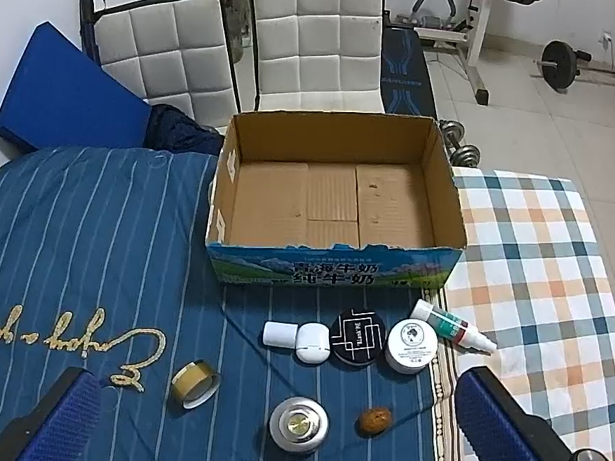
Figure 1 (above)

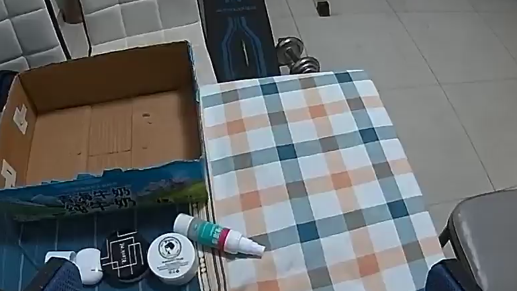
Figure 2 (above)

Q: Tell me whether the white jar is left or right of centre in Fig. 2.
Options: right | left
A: left
